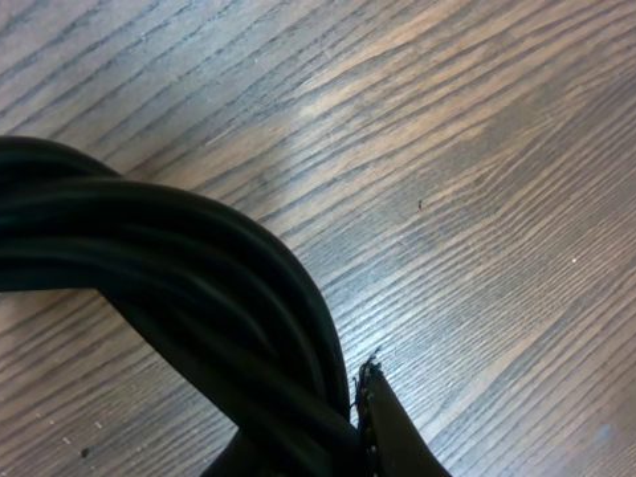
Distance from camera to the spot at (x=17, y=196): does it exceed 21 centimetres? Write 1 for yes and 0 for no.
0
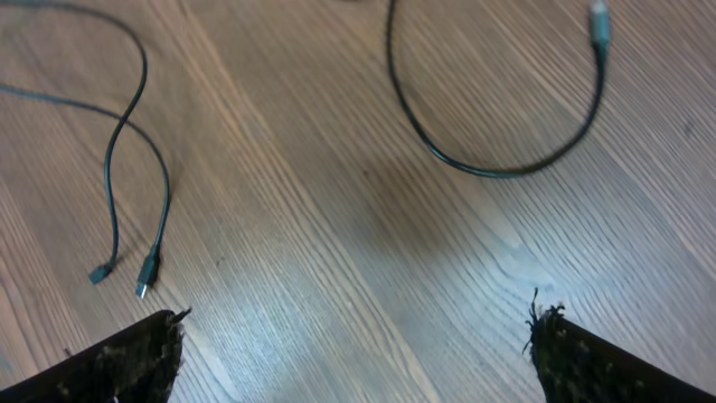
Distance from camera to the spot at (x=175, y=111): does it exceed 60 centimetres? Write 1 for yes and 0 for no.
0
